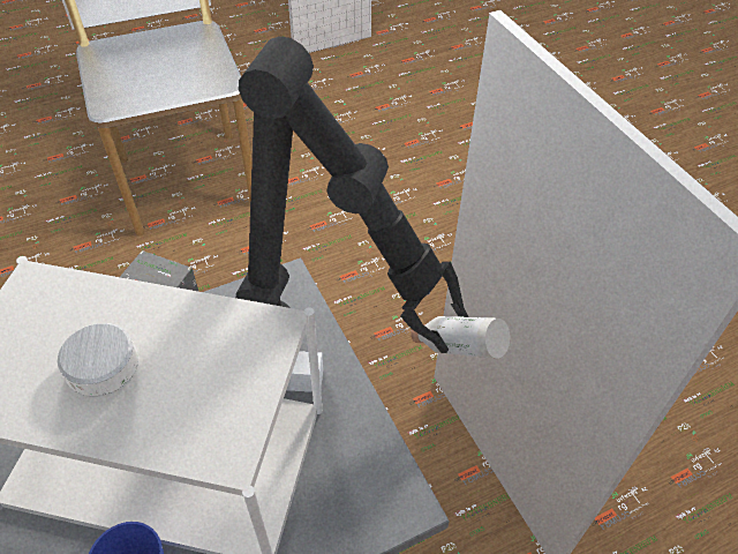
For point 160,133 and point 173,60, how much farther from the camera is the first, in inches?
Around 19.8 in
Which is at less depth: the can @ 98,359 or the bottle @ 469,336?
The can
Work out how far the bottle @ 469,336 is from point 160,133. In inches, please.
Around 76.5 in
How far from the camera would you say point 142,479 is, in inches?
Around 39.2 in
How far away from the viewer does point 319,240 sit, in inches?
Around 88.4 in
Estimate the real-world distance between the can @ 98,359 and point 103,290. In inches, please.
Around 5.5 in
Depth check: which is nearer the camera, point 379,147 or point 203,504?
Point 203,504
